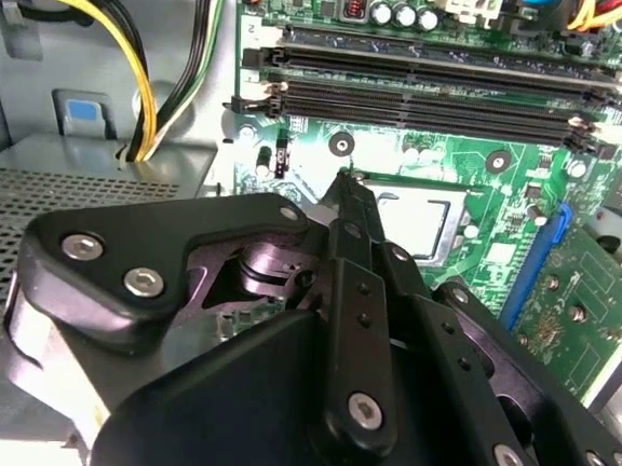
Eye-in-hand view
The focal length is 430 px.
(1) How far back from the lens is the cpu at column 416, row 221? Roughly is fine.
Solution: Somewhere near 8 inches.
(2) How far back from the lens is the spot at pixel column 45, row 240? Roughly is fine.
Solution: Somewhere near 3 inches.
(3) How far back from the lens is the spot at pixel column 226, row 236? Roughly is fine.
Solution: Somewhere near 4 inches.
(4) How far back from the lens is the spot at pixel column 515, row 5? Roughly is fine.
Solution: Somewhere near 6 inches.
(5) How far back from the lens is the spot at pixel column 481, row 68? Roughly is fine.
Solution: Somewhere near 6 inches.
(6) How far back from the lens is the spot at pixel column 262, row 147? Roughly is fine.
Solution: Somewhere near 8 inches.
